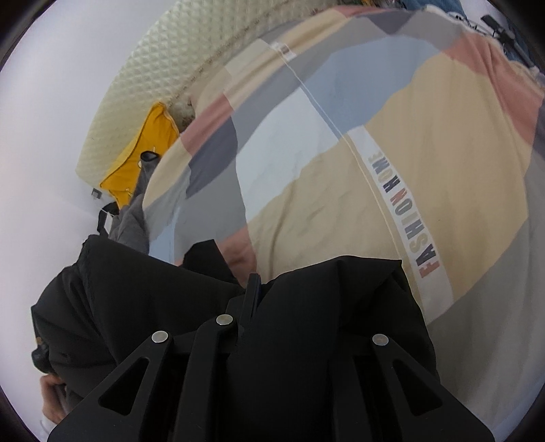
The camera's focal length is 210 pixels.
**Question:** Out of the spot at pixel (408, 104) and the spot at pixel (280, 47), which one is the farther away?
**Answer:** The spot at pixel (280, 47)

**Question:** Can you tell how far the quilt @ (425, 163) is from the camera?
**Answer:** Roughly 0.167 meters

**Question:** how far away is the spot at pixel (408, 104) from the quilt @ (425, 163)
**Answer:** Roughly 0.096 meters

